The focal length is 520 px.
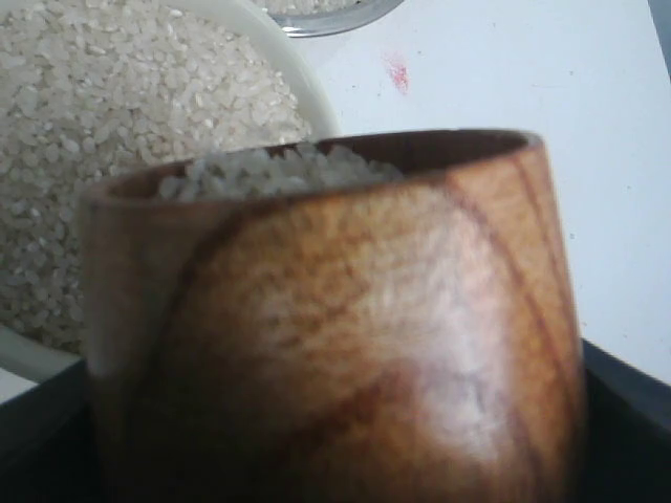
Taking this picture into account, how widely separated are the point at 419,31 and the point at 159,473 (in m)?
0.27

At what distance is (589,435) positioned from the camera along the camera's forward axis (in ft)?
0.27

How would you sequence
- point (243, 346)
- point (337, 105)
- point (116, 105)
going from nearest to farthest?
point (243, 346) < point (116, 105) < point (337, 105)

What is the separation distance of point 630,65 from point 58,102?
1.345 feet

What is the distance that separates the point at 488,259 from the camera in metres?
0.06

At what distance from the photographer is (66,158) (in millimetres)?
140

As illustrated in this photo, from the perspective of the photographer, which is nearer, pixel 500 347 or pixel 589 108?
pixel 500 347

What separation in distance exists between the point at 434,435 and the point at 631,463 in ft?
0.11

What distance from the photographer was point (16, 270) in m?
0.13

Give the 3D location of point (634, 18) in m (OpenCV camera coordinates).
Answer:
(0.238, -0.168, 0.414)

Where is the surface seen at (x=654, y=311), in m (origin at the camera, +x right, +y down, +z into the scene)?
(0.238, 0.060, 0.387)

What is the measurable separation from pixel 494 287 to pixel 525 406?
16mm

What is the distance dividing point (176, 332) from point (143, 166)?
10.0cm

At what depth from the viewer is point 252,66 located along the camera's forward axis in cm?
17.3

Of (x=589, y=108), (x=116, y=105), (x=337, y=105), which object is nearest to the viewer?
(x=116, y=105)

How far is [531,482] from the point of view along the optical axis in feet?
0.22

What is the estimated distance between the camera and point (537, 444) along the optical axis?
6.9cm

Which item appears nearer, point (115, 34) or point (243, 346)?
point (243, 346)

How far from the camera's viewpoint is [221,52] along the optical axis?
0.549 feet

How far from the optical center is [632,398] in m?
0.07

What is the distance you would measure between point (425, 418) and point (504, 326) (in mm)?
15

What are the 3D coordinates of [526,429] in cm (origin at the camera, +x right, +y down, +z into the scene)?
(2.5, 2.6, 6.7)
